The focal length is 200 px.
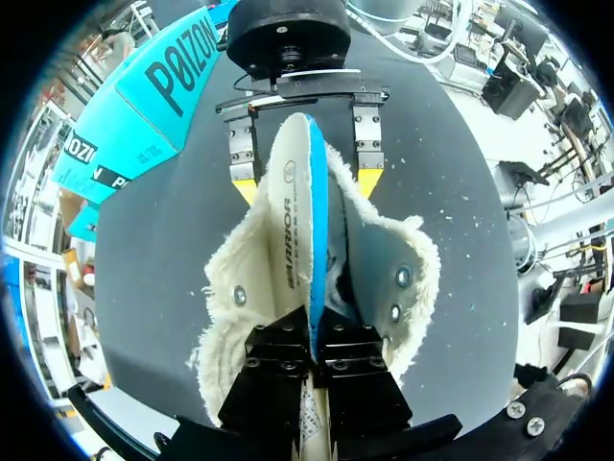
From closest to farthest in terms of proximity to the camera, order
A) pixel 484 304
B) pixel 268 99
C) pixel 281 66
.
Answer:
pixel 281 66, pixel 268 99, pixel 484 304

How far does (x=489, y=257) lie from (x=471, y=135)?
168 mm

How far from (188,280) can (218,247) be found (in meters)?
0.05

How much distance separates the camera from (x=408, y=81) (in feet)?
0.72

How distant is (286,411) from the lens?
0.05m

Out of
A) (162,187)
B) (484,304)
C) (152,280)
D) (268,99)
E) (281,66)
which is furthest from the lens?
(162,187)

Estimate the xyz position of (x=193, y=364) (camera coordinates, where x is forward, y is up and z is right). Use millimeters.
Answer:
(162, -140, -136)

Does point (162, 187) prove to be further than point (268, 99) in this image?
Yes

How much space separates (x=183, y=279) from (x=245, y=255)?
0.436 feet

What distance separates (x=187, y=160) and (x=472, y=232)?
0.35 meters

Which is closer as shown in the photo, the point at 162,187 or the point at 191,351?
the point at 191,351

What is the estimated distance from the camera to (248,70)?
0.10m

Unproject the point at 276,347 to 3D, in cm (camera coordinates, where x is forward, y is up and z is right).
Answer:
(7.9, -4.8, -1.7)

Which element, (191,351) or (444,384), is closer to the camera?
(444,384)

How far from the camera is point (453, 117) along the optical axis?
0.20 meters

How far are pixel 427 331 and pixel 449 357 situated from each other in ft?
0.15

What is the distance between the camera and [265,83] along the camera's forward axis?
11.9 centimetres

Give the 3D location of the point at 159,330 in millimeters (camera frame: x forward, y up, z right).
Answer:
(172, -113, -190)

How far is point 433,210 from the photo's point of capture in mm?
175

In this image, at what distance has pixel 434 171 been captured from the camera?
184 millimetres

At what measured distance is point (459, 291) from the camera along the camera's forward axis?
6.16 inches

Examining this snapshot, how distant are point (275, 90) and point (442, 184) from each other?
0.602 feet

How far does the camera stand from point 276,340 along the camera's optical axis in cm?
8.3
